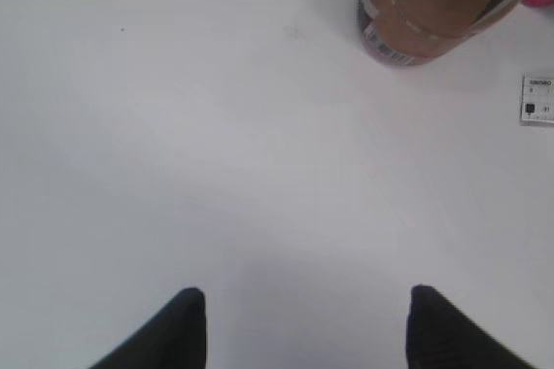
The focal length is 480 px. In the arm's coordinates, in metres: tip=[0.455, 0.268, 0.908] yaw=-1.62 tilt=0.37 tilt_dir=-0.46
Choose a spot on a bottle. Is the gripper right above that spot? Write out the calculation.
Bottle: pixel (413, 19)
Where the gripper would land: (263, 245)
Error right in the image ~ 0.060 m
Error up in the image ~ 0.105 m
Image right, in the arm's axes = (cos(yaw), sin(yaw)) = (cos(-1.62), sin(-1.62)) = (-0.049, -0.999)
Image up, in the arm's axes = (-sin(yaw), cos(yaw)) = (0.999, -0.049)
Move = error right * image right + error up * image up = 0.060 * (-0.049, -0.999) + 0.105 * (0.999, -0.049) = (0.102, -0.065) m
Target = tip + move = (0.455, 0.268) + (0.102, -0.065) = (0.557, 0.203) m
Distance to move = sqrt(0.102**2 + (-0.065)**2) = 0.121 m
Lined up (within 0.02 m)? 0.121 >= 0.02, so no
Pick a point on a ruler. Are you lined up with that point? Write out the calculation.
Ruler: pixel (552, 100)
Where the gripper would land: (263, 245)
Error right in the image ~ 0.171 m
Error up in the image ~ 0.085 m
Image right, in the arm's axes = (cos(yaw), sin(yaw)) = (cos(-1.62), sin(-1.62)) = (-0.049, -0.999)
Image up, in the arm's axes = (-sin(yaw), cos(yaw)) = (0.999, -0.049)
Move = error right * image right + error up * image up = 0.171 * (-0.049, -0.999) + 0.085 * (0.999, -0.049) = (0.077, -0.175) m
Target = tip + move = (0.455, 0.268) + (0.077, -0.175) = (0.532, 0.093) m
Distance to move = sqrt(0.077**2 + (-0.175)**2) = 0.191 m
Lined up (within 0.02 m)? 0.191 >= 0.02, so no
